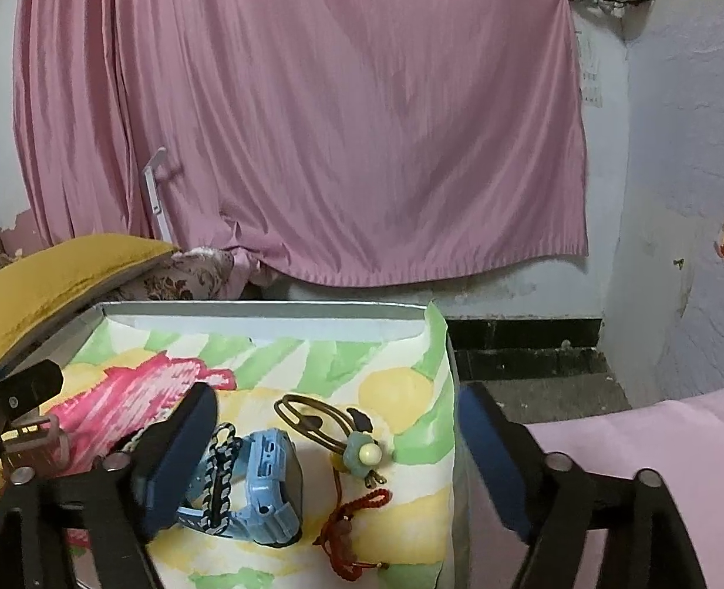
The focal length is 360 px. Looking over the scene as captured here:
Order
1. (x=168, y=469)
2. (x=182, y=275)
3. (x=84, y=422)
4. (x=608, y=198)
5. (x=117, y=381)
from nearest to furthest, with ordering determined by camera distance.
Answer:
(x=168, y=469) < (x=84, y=422) < (x=117, y=381) < (x=182, y=275) < (x=608, y=198)

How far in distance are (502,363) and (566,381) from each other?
278mm

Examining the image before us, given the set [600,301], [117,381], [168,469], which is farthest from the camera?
[600,301]

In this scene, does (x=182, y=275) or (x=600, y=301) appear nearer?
(x=182, y=275)

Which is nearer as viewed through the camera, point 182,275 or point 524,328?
point 182,275

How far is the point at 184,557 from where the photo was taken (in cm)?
12.4

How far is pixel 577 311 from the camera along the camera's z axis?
1283 millimetres

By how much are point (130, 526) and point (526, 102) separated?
124.3 centimetres

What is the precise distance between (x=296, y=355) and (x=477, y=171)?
99.2cm

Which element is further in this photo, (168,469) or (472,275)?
(472,275)

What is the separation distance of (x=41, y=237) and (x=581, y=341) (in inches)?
108.00

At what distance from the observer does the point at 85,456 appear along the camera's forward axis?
17.3 centimetres

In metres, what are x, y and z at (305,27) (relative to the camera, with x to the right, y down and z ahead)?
(-0.159, -0.824, 0.885)

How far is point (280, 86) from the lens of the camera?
3.290 ft

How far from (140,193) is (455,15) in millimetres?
1295

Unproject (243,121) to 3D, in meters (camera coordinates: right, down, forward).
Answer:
(-0.393, -0.588, 1.075)

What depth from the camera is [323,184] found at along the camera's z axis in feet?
3.793

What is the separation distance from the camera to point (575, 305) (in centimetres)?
127.1

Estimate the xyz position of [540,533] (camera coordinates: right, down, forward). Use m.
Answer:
(0.035, 0.045, 0.051)

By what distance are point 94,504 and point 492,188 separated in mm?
1204

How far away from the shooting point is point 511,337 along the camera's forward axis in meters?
1.366

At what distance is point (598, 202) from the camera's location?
1065mm

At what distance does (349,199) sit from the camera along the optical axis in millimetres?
1166
